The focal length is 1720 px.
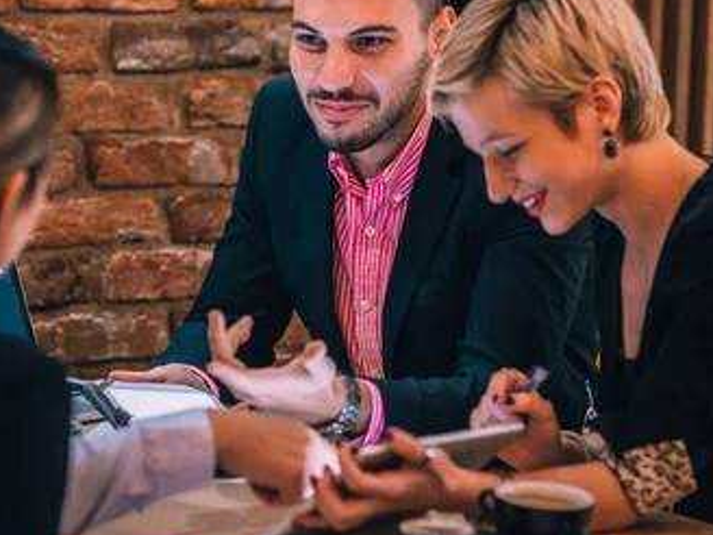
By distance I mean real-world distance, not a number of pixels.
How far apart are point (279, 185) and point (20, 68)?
4.50 ft

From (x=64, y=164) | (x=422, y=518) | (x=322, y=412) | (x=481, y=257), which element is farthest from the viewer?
(x=64, y=164)

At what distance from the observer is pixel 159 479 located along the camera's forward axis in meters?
1.58

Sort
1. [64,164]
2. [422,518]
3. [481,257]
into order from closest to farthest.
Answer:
[422,518] < [481,257] < [64,164]

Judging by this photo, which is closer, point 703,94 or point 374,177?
point 374,177

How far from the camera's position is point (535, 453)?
1.88m

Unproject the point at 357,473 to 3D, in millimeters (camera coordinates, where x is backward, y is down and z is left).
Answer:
(-1647, 196, -1)

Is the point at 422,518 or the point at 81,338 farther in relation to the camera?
the point at 81,338

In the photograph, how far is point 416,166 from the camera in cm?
256

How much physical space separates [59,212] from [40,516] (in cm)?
189

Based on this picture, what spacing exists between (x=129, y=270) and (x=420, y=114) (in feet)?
2.53

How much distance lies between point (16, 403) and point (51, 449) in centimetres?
4

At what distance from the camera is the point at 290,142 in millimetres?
2687

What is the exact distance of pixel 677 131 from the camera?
351cm

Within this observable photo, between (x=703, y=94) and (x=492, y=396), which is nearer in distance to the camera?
(x=492, y=396)

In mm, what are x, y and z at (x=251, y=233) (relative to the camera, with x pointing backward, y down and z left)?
(-2706, -53, 167)

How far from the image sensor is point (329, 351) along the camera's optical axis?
2.63 m

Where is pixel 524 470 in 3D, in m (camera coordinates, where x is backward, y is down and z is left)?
(-1.89, 0.22, -0.18)

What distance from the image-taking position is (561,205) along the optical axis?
1.87 m

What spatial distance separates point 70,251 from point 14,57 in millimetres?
1781

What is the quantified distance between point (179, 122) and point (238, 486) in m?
1.32

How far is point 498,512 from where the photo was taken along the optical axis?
5.30 ft

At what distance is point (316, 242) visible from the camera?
2.60 meters
